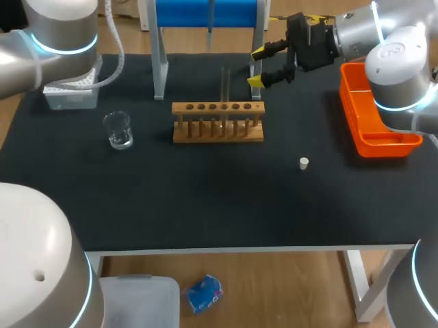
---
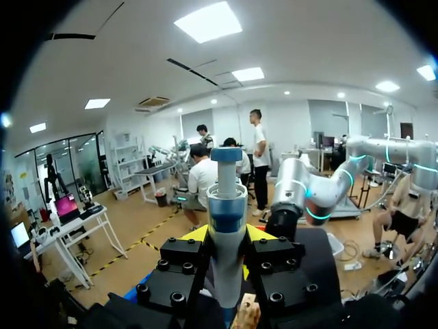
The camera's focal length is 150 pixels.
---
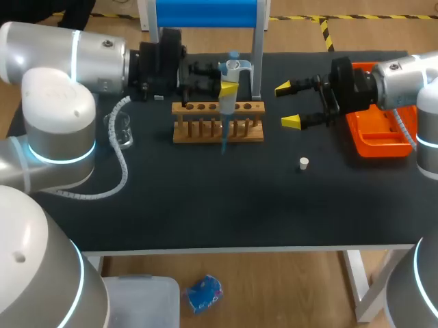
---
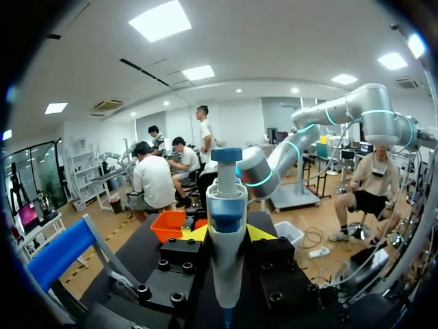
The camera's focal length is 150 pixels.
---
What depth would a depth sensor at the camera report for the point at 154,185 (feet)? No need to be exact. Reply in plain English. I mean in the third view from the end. 10 feet from the camera.
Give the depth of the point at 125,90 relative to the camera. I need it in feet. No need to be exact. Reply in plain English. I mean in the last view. Estimated at 8 feet.
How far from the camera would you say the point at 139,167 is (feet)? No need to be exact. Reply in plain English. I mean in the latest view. The depth is 4 feet.
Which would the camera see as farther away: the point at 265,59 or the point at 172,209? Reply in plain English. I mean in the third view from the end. I think the point at 172,209.
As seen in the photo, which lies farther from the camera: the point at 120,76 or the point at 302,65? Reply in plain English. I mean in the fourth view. I'd go with the point at 302,65.
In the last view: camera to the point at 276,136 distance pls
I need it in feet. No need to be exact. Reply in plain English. 16 feet from the camera.
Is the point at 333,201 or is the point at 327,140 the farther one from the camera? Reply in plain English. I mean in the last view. The more distant is the point at 327,140.
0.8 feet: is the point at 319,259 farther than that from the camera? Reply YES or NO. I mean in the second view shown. YES
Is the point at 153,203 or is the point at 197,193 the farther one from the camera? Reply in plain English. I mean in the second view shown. It's the point at 153,203.
